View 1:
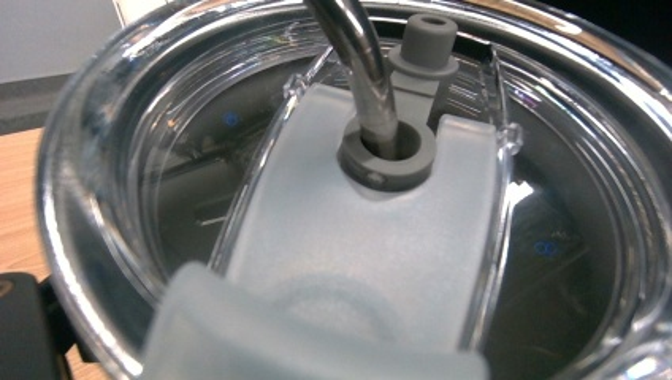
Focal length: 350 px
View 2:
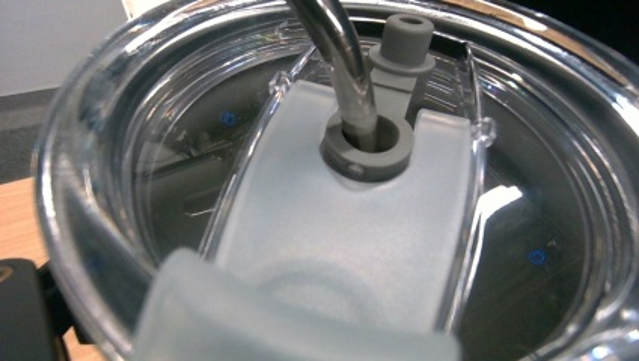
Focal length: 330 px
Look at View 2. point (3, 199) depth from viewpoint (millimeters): 372
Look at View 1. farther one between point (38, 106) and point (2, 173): point (38, 106)
